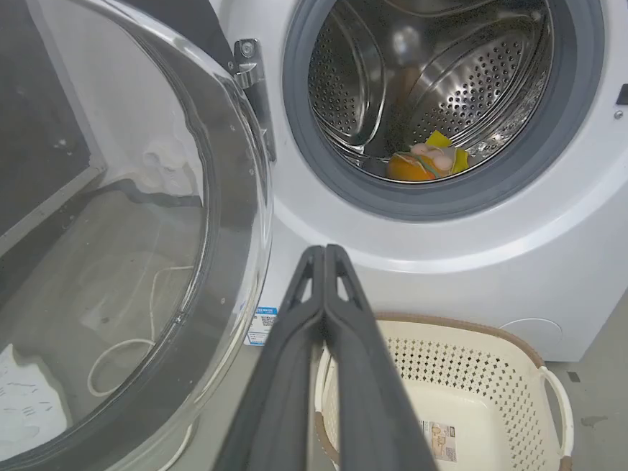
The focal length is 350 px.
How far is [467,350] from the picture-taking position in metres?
0.553

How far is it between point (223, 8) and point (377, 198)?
0.283m

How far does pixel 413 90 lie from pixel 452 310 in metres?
0.465

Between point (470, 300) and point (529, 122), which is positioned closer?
point (529, 122)

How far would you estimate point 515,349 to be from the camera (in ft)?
1.643

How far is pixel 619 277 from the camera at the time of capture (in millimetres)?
465

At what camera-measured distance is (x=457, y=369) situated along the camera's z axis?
579 millimetres

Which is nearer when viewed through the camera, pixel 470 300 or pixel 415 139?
pixel 470 300

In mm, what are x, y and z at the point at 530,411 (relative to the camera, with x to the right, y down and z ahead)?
(300, 246, 470)

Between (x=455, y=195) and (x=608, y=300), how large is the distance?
0.953 ft

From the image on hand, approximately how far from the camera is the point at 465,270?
0.498 meters

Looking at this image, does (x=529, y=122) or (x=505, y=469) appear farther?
(x=505, y=469)

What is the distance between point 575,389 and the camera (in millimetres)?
583

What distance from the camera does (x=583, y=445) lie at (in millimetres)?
512

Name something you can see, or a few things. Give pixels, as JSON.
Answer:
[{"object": "door", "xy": [52, 234]}]

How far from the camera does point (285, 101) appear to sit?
41.3cm

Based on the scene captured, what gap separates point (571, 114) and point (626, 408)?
518 millimetres

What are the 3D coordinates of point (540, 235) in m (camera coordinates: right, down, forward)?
(0.303, 0.000, 0.455)
